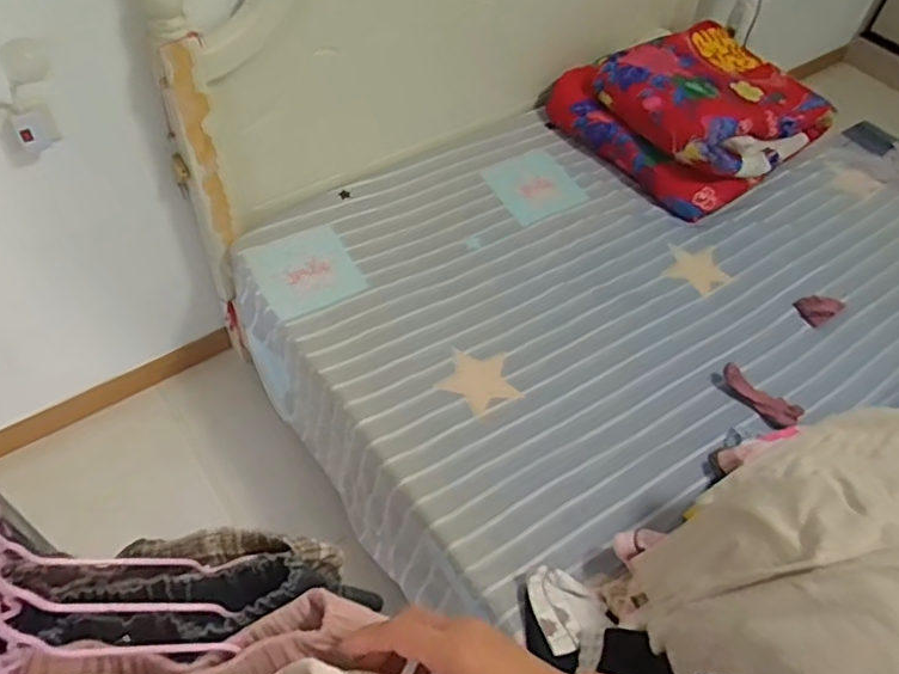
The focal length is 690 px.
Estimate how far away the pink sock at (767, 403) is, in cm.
129.9
